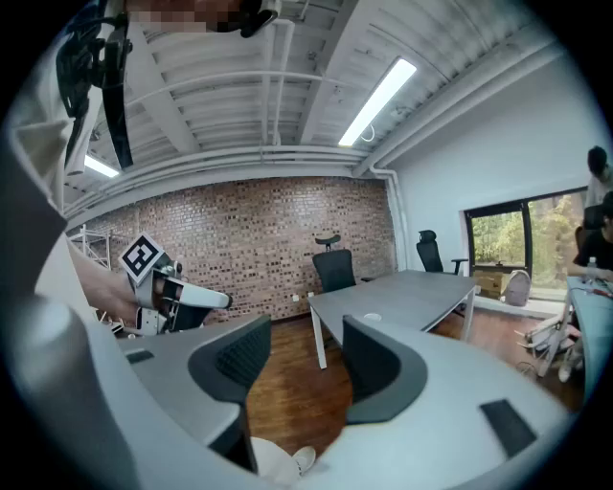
I'm trying to figure out if the surface at <367, 187> or the table seen at <411, 293> is closer to the camera. Which?
Answer: the table seen at <411, 293>
Of the two, the surface at <356, 305> and the surface at <260, 191>, which one is farther back?
Answer: the surface at <260, 191>
Report the depth value at the surface at <395, 230>.
Answer: about 2.66 m
What depth would a depth sensor at the camera report for the surface at <399, 274>?
Answer: about 1.34 m
Depth to the surface at <335, 192>, please.
Answer: about 2.45 m
What's the distance to the surface at <274, 115> from the camera position?
Answer: about 1.53 m
Not the pixel distance, the real one: how far is the surface at <399, 274> from the table seen at <411, 293>?
Answer: about 0.52 m
